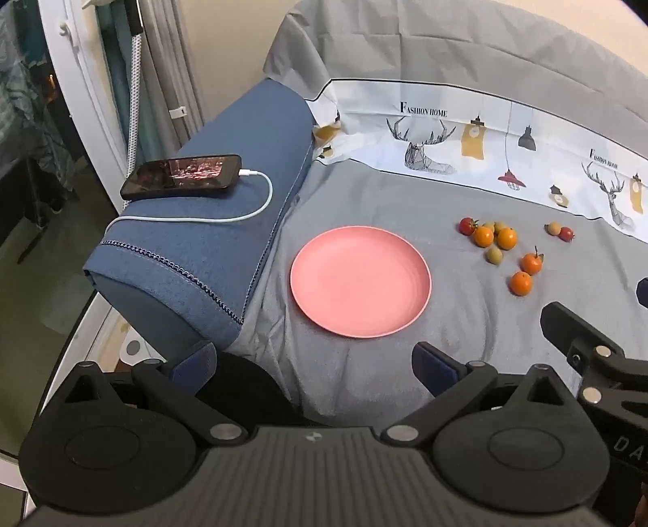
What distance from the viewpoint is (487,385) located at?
7.7 cm

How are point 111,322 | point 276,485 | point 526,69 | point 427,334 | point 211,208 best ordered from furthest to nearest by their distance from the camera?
point 111,322 > point 526,69 > point 427,334 > point 211,208 > point 276,485

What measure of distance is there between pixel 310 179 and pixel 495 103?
51.1 centimetres

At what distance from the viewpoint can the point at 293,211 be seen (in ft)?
1.721

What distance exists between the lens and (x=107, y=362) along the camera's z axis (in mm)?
840

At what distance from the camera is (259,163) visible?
42.8 cm

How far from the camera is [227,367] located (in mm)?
325

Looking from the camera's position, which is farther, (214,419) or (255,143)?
(255,143)

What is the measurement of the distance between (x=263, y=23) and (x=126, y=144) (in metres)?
0.606

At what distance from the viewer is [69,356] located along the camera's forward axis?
741 mm

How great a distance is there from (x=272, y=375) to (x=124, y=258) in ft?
0.737

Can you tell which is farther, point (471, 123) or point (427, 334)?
point (471, 123)

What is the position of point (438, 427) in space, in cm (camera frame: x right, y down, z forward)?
(2.9, 3.7, 6.1)

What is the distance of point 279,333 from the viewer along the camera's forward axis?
1.236 ft

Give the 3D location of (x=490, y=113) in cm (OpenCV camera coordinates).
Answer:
(43.5, -39.4, 58.6)

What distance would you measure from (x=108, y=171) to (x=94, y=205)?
0.763 ft

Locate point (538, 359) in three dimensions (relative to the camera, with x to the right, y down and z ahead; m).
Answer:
(0.314, 0.125, 0.329)

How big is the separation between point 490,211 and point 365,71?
434mm

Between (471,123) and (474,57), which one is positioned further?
(471,123)

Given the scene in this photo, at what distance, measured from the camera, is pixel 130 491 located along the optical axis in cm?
3.6

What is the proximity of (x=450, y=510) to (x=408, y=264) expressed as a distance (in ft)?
1.390

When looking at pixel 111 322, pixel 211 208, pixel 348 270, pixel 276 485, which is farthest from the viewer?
pixel 111 322

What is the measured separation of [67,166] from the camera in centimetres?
126.8
